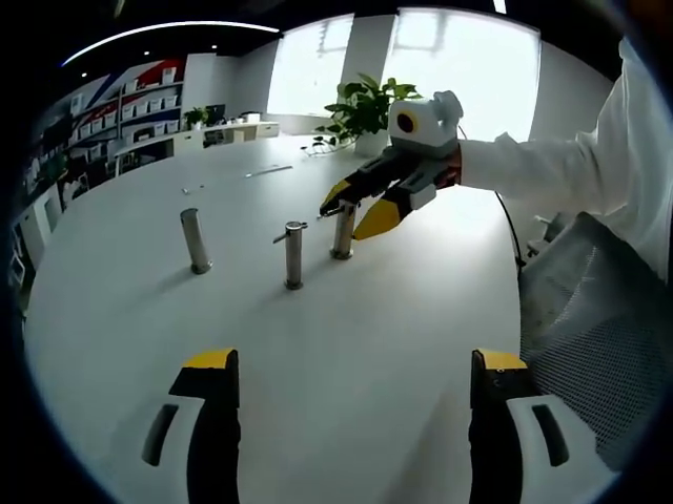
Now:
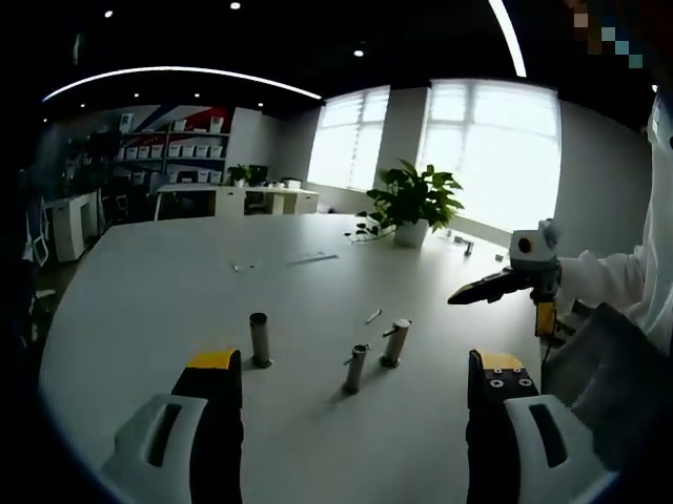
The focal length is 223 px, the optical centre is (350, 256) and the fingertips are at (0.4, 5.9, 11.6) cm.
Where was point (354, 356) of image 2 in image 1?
[288, 233]
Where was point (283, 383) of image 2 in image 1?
[222, 285]
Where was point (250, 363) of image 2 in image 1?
[189, 271]
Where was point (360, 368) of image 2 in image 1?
[298, 250]
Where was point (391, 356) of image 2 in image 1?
[341, 247]
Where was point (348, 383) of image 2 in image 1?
[290, 274]
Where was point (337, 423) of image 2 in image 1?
[279, 315]
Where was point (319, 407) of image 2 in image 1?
[260, 303]
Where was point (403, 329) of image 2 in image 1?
[348, 210]
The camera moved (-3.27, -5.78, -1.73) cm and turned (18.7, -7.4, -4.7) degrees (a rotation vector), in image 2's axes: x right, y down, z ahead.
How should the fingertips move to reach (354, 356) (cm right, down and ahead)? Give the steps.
Same point in image 1: (288, 233)
Lens distortion: too large to triangulate
Depth by eye ~ 19.4 cm
Right of the camera ~ 0.4 cm
Down from the camera ~ 9.4 cm
Offset = (right, down, depth) - fingertips = (0.4, 9.4, 19.4) - (0.4, 5.9, 11.6) = (0.0, 3.5, 7.8) cm
Between the fingers? no
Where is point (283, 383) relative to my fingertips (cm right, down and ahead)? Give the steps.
Same point in image 1: (222, 285)
Lens distortion: too large to triangulate
Depth by eye ~ 20.6 cm
Right of the camera ~ -7.3 cm
Down from the camera ~ 13.9 cm
Offset = (right, down, depth) - fingertips = (-7.3, 13.9, 20.6) - (0.4, 5.9, 11.6) = (-7.7, 8.0, 9.0) cm
Between the fingers? no
